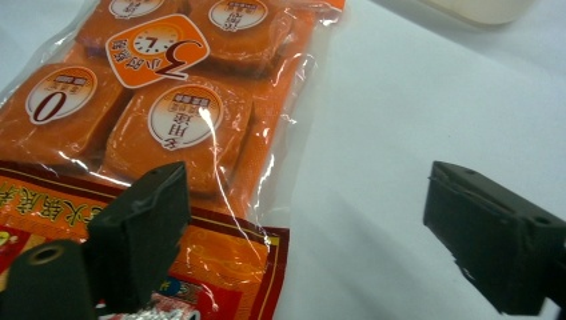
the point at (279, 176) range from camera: 14.7 centimetres
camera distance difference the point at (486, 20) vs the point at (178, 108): 4.4 centimetres
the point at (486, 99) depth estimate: 16.4 centimetres
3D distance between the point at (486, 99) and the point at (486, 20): 5.7 centimetres
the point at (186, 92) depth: 14.1 centimetres
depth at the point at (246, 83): 14.9 centimetres
